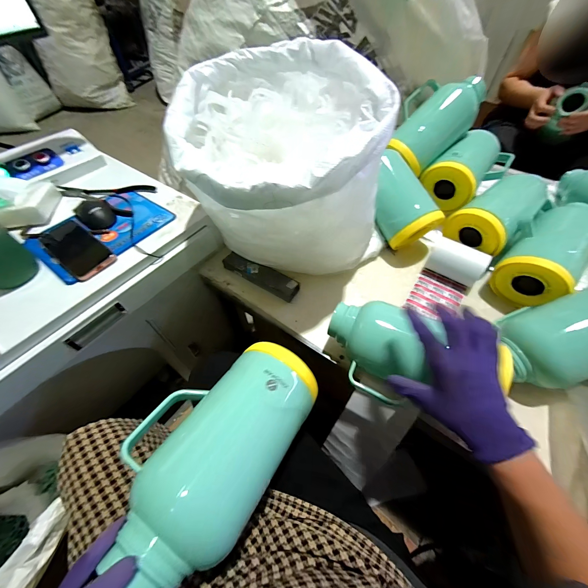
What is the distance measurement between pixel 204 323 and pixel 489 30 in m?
2.56

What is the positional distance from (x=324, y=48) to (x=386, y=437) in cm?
69.3

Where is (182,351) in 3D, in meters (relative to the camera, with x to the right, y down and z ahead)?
(-0.327, 0.170, 0.770)

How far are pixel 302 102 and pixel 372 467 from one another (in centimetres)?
69.4

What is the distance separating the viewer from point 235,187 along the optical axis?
0.34 meters

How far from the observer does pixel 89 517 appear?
13.62 inches

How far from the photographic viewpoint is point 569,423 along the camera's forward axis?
0.43 meters

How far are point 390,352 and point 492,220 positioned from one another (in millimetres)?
395

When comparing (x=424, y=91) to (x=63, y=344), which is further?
(x=424, y=91)

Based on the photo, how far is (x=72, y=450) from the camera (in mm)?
384

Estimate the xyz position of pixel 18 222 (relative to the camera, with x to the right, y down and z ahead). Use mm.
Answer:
(-575, -149, 546)

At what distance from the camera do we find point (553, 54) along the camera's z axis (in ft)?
3.03

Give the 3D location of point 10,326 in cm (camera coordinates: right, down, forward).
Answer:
(-47.1, 5.4, 43.5)

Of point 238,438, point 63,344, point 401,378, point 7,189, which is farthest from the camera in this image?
point 7,189

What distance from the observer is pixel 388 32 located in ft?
2.00

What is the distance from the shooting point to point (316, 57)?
18.10 inches

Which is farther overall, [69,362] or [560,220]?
[560,220]

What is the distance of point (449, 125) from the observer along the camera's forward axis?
0.65m

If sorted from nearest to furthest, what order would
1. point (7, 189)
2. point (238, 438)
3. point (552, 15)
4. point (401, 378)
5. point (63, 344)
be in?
point (238, 438)
point (401, 378)
point (63, 344)
point (7, 189)
point (552, 15)

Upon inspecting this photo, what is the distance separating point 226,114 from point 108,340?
1.650 feet

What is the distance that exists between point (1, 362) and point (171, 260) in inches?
12.23

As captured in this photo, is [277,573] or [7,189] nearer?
[277,573]

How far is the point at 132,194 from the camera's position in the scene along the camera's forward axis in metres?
0.65
